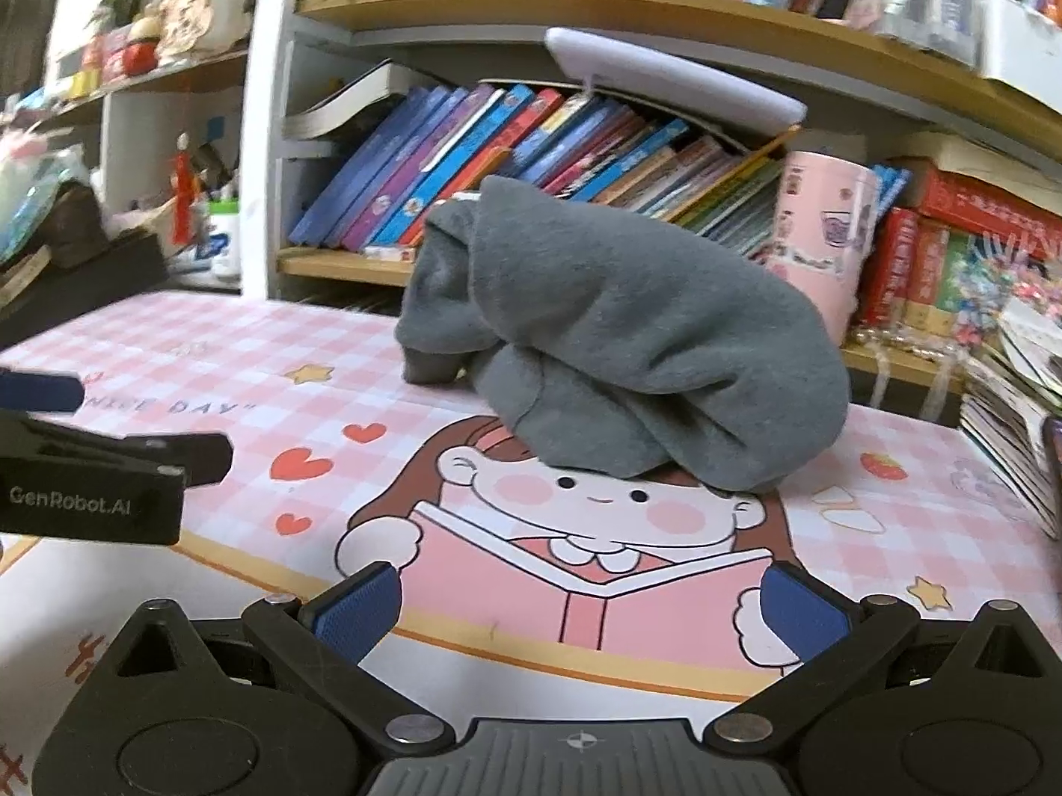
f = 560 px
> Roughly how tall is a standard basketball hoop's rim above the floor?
A standard basketball rim is about 3.05 metres, or 10 feet, above the floor.
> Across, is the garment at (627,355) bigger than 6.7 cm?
Yes
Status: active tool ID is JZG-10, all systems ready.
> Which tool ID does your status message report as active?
The active tool ID is JZG-10.
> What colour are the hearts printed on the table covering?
The hearts printed on the table covering are red.
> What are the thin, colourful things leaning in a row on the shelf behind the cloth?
They are books.
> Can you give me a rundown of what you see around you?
A bundled grey cloth item sits above a desk with a pink checked covering that shows a cartoon girl reading a book. Behind it are shelves packed with books and assorted items, and a stack of papers stands on the right. Black gripper parts with blue pads are visible at the bottom, and another black device reaches in from the left.
